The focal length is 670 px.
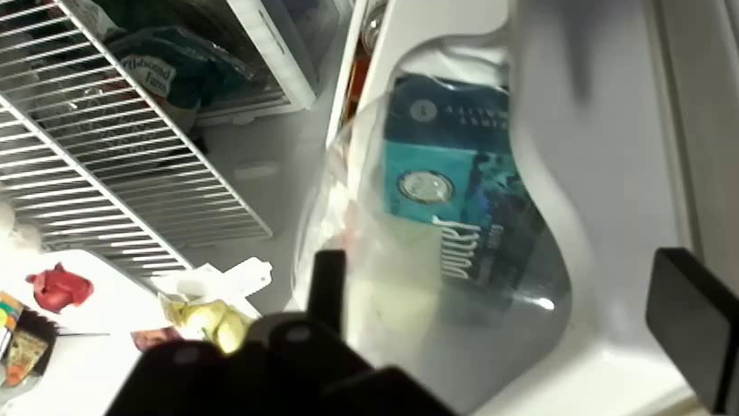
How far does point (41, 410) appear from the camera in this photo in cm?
104.5

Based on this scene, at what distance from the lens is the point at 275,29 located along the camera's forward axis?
1123 mm

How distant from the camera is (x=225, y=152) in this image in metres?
1.26

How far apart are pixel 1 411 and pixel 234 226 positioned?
45.1cm

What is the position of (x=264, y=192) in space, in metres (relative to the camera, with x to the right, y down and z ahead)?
(-0.181, -0.027, 1.160)

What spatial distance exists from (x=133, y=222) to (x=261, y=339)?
72.5 centimetres

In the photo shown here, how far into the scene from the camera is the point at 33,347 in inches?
40.78

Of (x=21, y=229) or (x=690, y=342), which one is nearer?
(x=690, y=342)

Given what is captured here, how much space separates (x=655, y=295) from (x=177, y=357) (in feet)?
0.37

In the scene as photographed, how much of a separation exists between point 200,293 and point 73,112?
360 mm

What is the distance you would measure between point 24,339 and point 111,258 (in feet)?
0.90

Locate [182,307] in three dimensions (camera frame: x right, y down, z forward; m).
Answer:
(-0.256, 0.136, 0.915)

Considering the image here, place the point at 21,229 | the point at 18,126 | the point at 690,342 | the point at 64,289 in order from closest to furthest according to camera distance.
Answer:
the point at 690,342 < the point at 18,126 < the point at 21,229 < the point at 64,289

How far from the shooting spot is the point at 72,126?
1049mm

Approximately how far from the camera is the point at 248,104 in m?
1.26

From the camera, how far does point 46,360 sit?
3.563 ft

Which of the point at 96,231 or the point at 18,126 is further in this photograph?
the point at 96,231

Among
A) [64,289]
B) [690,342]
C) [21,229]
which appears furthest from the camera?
[64,289]

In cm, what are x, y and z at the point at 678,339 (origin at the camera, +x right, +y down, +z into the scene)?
(6.9, 3.0, 14.8)

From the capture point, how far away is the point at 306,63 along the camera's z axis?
1214 millimetres

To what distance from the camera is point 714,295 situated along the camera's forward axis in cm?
13.5

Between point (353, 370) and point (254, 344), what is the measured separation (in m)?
0.03
